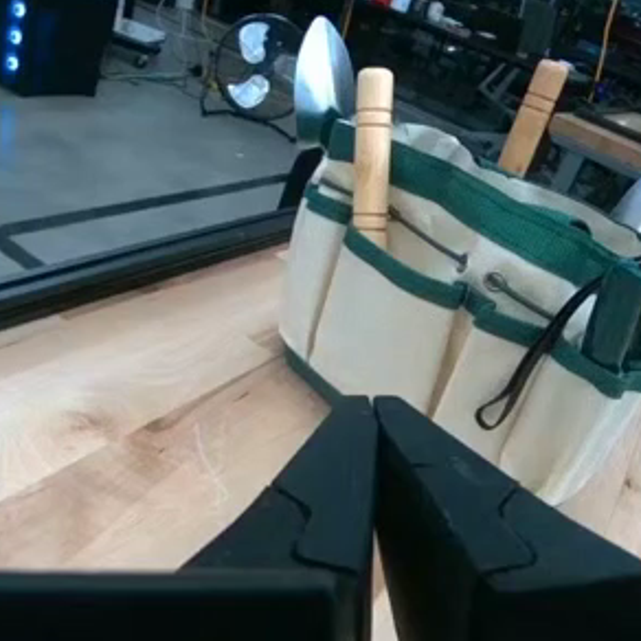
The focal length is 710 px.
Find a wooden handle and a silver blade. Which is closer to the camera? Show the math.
Wooden handle: pixel (376, 80), depth ≈ 34.7 cm
Silver blade: pixel (321, 62), depth ≈ 39.7 cm
Depths: 34.7 < 39.7
Closer to the camera: wooden handle
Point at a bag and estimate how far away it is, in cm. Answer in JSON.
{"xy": [508, 321], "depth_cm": 32.7}
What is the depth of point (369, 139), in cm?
35.2
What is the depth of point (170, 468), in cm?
32.8
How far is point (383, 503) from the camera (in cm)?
8.8
